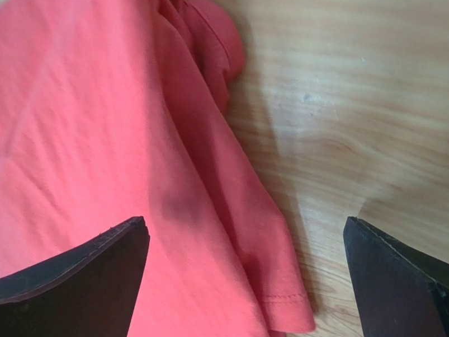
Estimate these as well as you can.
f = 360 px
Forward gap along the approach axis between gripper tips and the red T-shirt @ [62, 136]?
Roughly 7.4 cm.
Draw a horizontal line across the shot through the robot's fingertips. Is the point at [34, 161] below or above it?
Above.
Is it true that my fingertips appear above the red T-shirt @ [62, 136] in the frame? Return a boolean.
False.
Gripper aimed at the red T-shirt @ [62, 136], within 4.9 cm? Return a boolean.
False
